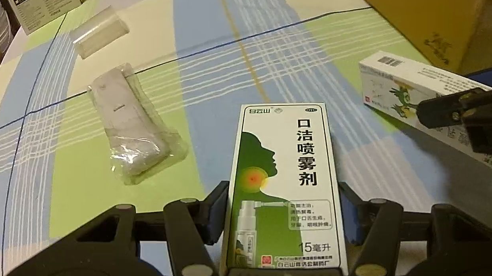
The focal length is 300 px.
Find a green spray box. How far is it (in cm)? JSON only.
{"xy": [284, 221], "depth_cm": 12.3}
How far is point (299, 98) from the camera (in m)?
0.251
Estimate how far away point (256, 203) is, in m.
0.130
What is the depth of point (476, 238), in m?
0.070
